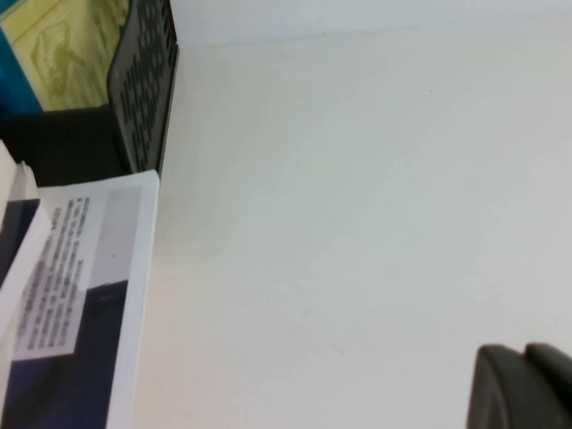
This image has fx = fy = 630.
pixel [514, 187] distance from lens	0.398 metres
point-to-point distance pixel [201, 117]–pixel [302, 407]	0.266 metres
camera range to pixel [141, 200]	0.337 metres
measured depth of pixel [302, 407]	0.289 metres
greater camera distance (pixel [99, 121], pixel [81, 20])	pixel [81, 20]
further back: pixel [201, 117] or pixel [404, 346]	pixel [201, 117]
